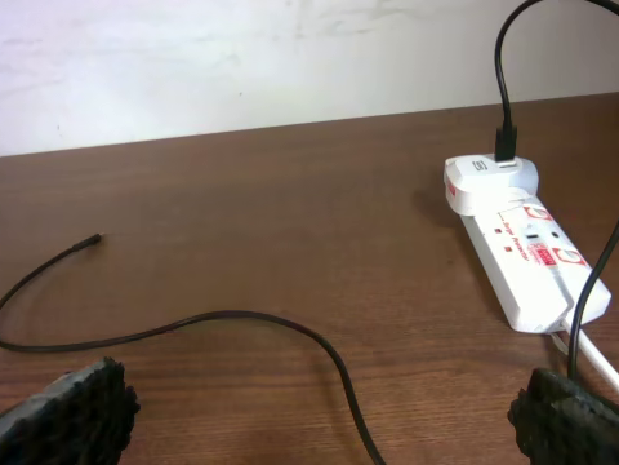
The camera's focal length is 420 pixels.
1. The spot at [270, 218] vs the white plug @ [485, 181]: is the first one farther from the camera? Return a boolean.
True
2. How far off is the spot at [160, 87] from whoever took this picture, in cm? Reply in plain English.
The distance from the camera to the spot at [160, 87] is 57.2 centimetres.
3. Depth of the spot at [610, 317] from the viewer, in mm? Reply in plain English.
From the viewpoint of this photo, the spot at [610, 317] is 276 millimetres away.
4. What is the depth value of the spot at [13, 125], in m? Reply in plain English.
The depth of the spot at [13, 125] is 0.603 metres.
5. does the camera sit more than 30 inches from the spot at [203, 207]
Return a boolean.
False
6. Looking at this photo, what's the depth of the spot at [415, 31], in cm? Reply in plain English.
The estimated depth of the spot at [415, 31] from the camera is 53.1 centimetres.
